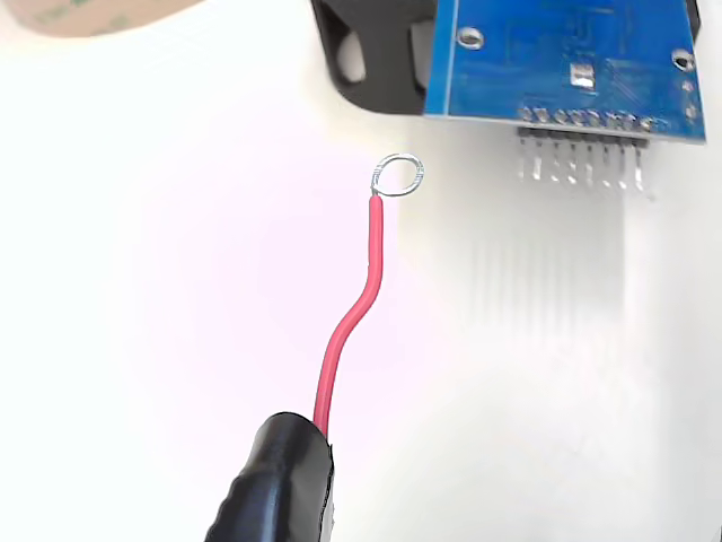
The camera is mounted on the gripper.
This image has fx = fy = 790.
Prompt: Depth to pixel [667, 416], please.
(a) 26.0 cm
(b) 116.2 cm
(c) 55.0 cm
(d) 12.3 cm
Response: a

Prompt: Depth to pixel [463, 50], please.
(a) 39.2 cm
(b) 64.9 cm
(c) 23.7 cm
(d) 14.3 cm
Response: c

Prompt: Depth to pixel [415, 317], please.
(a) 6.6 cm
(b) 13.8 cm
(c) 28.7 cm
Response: c

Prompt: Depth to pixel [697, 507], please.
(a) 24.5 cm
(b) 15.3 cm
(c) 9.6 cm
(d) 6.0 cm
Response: a

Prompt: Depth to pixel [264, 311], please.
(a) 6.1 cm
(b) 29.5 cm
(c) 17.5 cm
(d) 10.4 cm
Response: b

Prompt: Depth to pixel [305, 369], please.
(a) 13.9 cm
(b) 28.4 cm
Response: b

